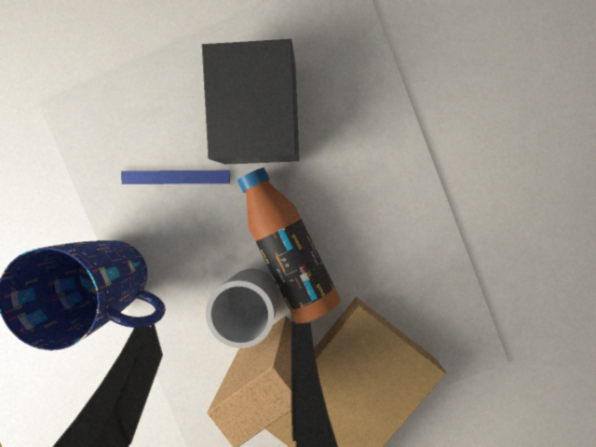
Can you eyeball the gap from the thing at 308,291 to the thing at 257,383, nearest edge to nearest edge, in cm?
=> 1.1
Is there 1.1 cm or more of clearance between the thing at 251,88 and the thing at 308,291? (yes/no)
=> no
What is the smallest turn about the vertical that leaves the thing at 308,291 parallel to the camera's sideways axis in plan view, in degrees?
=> 64
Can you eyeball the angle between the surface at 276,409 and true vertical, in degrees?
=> 90
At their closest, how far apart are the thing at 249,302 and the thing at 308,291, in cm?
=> 0.4
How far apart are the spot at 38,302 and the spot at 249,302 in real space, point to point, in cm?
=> 19.5
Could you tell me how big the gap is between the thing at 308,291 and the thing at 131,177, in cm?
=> 2.0
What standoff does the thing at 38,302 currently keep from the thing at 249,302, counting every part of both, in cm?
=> 4.5
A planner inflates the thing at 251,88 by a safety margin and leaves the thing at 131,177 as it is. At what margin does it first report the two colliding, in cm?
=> 0.6
